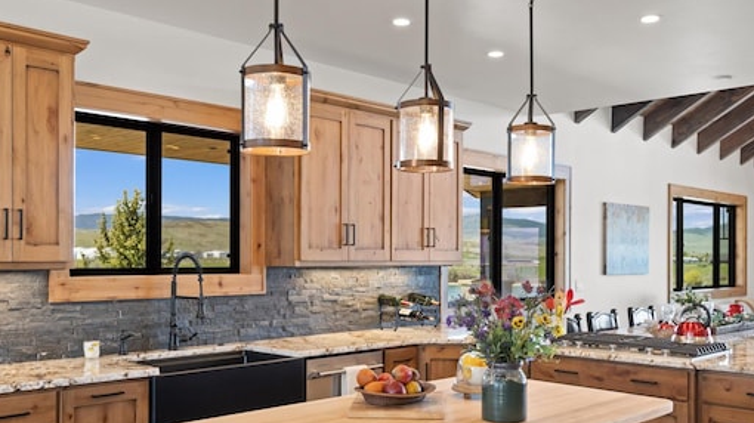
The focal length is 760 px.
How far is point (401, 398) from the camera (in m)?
2.641
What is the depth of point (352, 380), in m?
3.381
